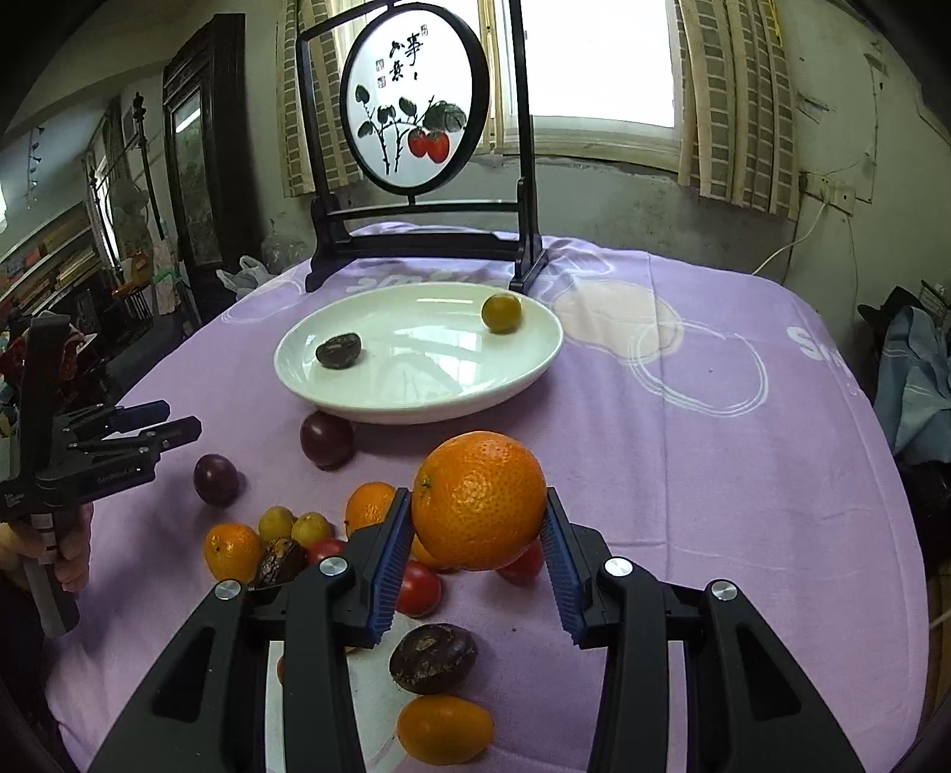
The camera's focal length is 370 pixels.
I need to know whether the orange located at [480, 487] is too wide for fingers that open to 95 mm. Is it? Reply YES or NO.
NO

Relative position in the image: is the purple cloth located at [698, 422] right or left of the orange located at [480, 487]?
Right

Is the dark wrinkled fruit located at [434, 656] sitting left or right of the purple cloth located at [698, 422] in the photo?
Left

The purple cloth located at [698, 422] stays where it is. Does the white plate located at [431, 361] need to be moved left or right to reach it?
Right

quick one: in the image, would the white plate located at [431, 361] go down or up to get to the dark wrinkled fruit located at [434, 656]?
Down

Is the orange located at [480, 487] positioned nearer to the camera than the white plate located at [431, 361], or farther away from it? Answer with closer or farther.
Closer

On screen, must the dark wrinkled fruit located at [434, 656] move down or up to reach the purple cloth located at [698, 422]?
Up

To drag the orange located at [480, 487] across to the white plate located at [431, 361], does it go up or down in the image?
Up

